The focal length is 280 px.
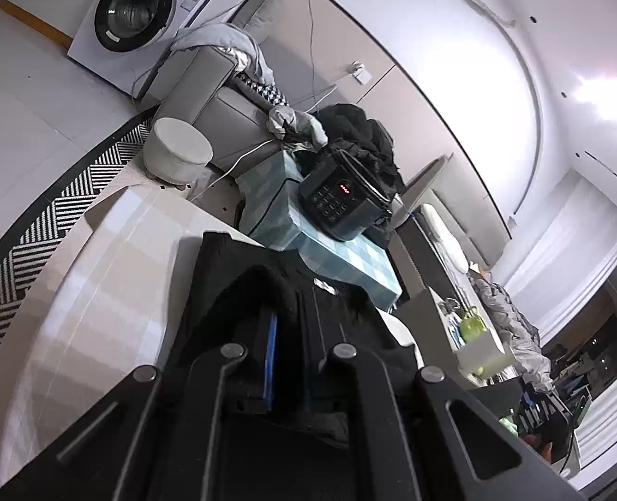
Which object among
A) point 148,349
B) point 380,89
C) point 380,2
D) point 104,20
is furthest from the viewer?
point 380,89

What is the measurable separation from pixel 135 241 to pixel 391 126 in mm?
2803

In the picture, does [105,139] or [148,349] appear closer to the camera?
[148,349]

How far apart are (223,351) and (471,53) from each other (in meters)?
3.256

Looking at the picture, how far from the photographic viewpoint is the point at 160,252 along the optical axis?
13.67 inches

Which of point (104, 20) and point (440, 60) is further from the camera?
point (440, 60)

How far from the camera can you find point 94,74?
1264mm

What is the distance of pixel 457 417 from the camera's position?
0.059 metres

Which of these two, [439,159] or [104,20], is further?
[439,159]

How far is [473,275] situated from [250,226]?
3.019m

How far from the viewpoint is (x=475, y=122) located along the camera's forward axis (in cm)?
256.0

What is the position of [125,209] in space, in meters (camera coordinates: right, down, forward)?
(-0.255, -0.052, 0.336)

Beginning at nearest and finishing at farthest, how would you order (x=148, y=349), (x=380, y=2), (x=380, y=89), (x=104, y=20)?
1. (x=148, y=349)
2. (x=104, y=20)
3. (x=380, y=2)
4. (x=380, y=89)

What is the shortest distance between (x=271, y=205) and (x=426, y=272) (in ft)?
6.069

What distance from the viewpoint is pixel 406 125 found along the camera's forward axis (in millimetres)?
2605

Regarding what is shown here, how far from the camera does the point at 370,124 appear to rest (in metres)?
2.117

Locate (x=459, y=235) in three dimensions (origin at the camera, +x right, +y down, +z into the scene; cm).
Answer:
(192.3, -14.4, 324.6)

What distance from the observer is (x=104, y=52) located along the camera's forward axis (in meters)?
1.162

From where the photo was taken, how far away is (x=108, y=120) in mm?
1167

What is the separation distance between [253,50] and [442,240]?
7.592ft

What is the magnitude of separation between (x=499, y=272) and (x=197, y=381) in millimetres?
4561

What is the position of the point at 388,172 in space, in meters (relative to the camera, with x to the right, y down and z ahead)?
(0.456, -0.428, 1.515)

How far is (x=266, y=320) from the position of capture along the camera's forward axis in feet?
0.325
